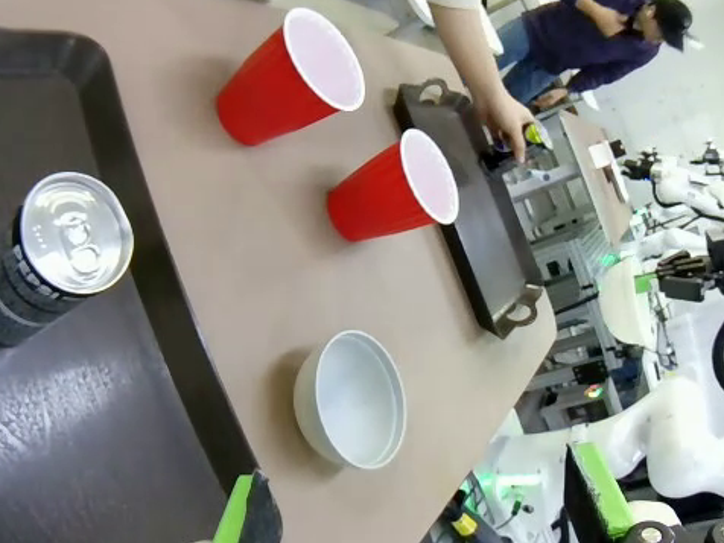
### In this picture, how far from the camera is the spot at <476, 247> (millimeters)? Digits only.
842

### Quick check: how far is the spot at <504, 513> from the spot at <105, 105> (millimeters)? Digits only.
956

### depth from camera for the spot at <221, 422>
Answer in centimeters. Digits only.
35.3

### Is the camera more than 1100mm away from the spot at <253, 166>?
No.

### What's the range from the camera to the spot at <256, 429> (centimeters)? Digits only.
39.8

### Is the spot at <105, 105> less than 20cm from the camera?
No.

